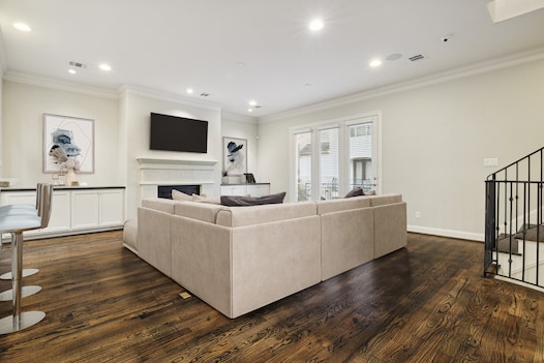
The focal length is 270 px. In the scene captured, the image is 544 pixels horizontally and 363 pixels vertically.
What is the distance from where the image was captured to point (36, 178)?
4.63 metres

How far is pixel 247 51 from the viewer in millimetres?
3879

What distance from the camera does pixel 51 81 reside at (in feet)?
15.4

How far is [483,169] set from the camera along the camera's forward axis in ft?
14.6

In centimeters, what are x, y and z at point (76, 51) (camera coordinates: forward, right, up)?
(373, -278, 184)

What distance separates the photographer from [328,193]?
6572 millimetres

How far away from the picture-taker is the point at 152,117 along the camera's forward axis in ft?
17.8

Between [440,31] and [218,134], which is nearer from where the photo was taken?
[440,31]

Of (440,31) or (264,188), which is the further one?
(264,188)

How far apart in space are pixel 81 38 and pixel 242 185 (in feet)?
15.1

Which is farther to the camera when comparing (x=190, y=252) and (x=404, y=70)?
(x=404, y=70)

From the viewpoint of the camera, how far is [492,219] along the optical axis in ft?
10.00

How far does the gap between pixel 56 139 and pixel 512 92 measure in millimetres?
7479

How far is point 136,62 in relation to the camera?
415cm

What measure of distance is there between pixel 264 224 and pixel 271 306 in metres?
0.67

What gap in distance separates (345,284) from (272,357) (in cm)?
130

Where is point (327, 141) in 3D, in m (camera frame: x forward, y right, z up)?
(6.55, 1.29, 0.96)

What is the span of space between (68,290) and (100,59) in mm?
3327

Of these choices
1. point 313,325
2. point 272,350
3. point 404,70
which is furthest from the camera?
point 404,70

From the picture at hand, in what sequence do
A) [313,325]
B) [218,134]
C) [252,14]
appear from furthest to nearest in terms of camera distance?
[218,134]
[252,14]
[313,325]

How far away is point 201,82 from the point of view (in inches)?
199

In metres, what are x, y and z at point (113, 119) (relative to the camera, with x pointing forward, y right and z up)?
(5.45, -3.26, 1.27)

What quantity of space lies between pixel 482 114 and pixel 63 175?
7184 millimetres
